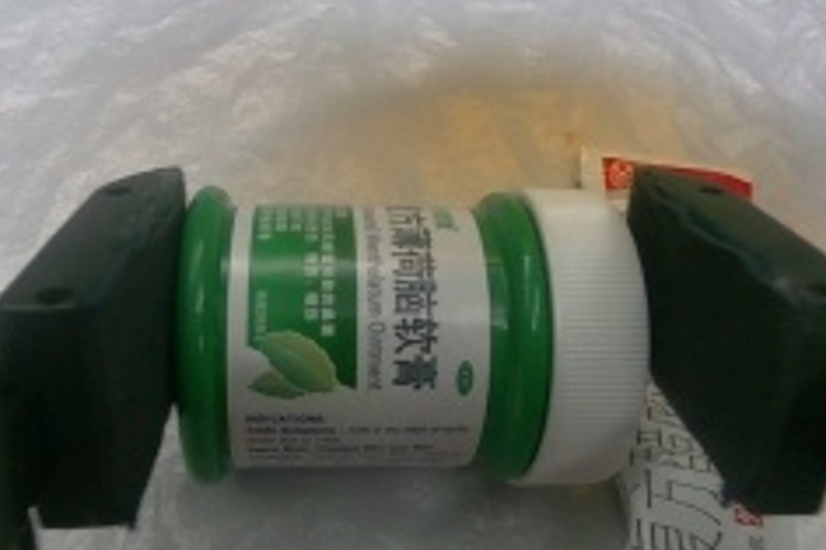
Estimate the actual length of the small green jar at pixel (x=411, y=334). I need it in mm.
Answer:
50 mm.
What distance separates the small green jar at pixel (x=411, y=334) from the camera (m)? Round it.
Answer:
0.08 m.
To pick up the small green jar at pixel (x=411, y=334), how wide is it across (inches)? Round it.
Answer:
1 in.
